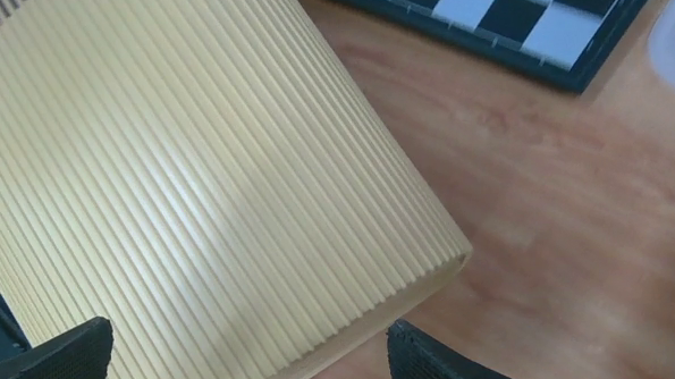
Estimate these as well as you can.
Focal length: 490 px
Straight-line range from the fingertips to the chessboard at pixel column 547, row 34: 32.6 cm.
